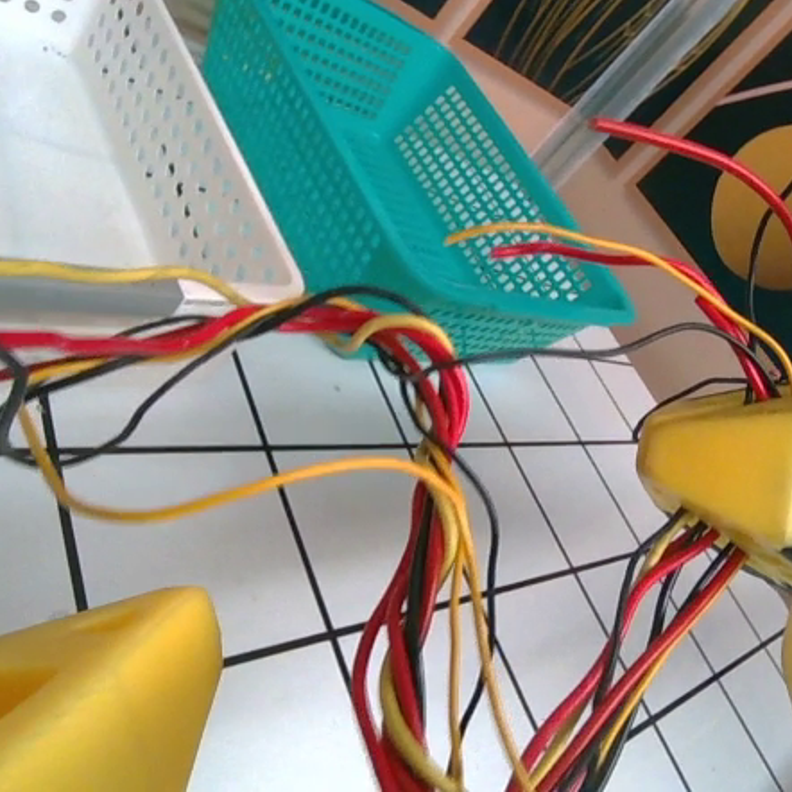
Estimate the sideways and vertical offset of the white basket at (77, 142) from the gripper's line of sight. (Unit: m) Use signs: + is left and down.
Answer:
[0.241, -0.008]
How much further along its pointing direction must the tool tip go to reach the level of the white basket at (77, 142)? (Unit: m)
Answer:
0.349
